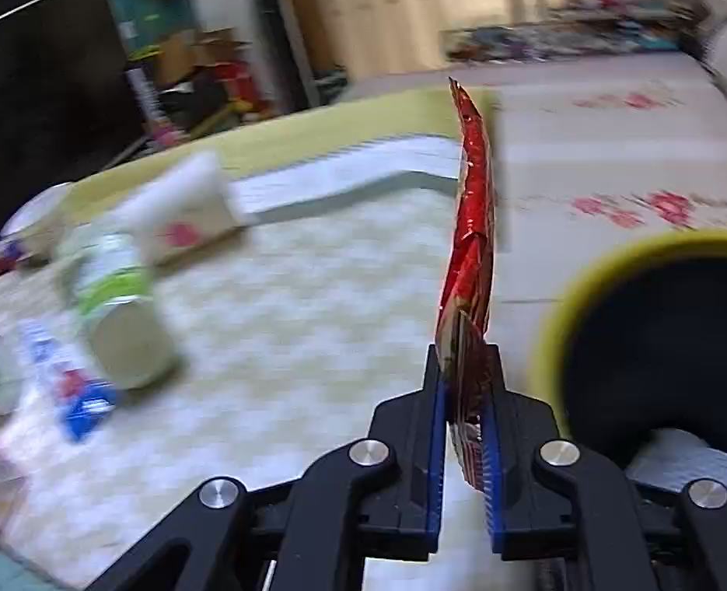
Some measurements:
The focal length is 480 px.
Input: Tell me how far it is between the spot at pixel 559,130 and the spot at pixel 549,153. Answer in m. A rough figure will do. Format: JSON
Output: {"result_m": 0.2}
Input: Estimate the distance that separates the spot at pixel 137,156 and the spot at pixel 200,311. Answer in m. A rough figure will do. Format: JSON
Output: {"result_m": 1.9}
Input: Looking at this photo, what's the depth of the spot at pixel 137,156, in m? A rough figure will do. Format: JSON
Output: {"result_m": 1.9}
Input: Tell me the distance from the viewpoint to the spot at pixel 670,89. Answer in m. A rough figure will do. Format: JSON
Output: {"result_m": 1.4}
Input: How far is it from the spot at pixel 670,89 over to the spot at pixel 463,57, in m? A rough figure will do. Format: JSON
Output: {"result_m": 1.2}
